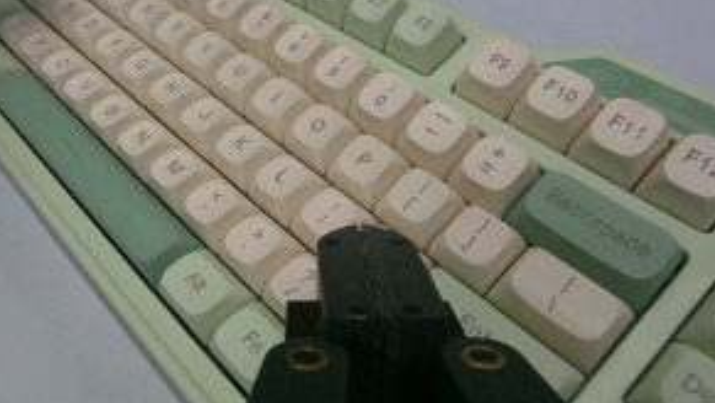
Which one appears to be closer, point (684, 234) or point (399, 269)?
point (399, 269)

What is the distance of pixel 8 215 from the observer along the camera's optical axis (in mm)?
190

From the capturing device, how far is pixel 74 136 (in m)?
0.170

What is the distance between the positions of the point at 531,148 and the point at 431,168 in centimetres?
2.7

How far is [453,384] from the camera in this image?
0.065m

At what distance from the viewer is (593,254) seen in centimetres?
12.5

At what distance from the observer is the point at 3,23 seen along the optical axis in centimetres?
21.1

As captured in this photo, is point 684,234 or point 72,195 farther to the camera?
point 72,195

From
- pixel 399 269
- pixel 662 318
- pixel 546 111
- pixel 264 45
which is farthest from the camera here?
pixel 264 45

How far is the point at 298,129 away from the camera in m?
0.159

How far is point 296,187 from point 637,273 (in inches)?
3.34

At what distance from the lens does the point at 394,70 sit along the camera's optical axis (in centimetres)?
17.1

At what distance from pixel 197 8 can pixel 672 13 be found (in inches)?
7.01

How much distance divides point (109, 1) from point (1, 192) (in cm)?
8.7

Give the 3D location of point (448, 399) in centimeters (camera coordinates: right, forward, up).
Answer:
(1.1, 6.6, -2.5)

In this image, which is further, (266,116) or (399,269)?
(266,116)

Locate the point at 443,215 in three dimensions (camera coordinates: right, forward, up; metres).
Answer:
(0.022, 0.138, -0.004)

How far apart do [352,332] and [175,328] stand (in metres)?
0.077

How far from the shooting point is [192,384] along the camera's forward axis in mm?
127

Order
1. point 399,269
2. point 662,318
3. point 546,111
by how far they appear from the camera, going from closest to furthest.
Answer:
point 399,269 < point 662,318 < point 546,111

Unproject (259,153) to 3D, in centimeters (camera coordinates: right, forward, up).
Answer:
(-2.9, 15.6, 1.4)

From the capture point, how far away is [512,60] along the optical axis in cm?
15.5

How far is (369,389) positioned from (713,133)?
0.121 m
